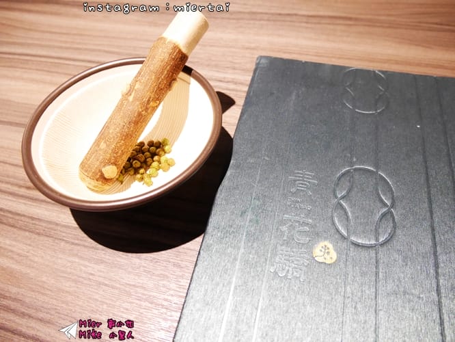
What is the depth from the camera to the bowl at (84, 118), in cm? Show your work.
Edges: (22, 135), (219, 134)
Physical span across the view ≈ 14.7 cm
Apparent span = √((219 − 22)² + (135 − 134)²) = 197 px
Focal length ≈ 320 px
Distance = focal length × physical span ÷ apparent span = 320 × 14.7 ÷ 197 = 23.9 cm
